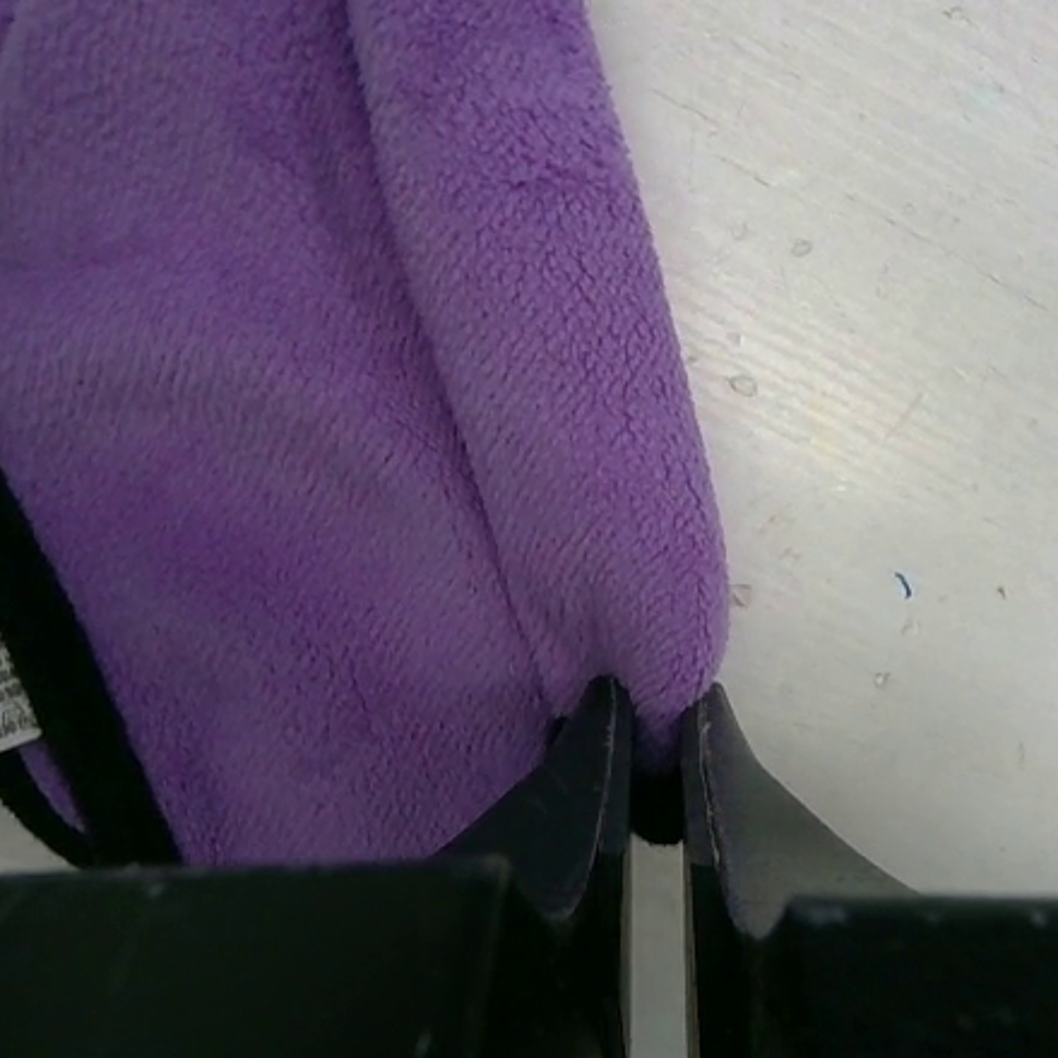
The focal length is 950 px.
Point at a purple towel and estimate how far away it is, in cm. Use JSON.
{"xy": [304, 323], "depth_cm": 13.1}
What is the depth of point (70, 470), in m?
0.128
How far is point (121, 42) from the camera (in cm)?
12.4
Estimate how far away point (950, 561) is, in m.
0.174
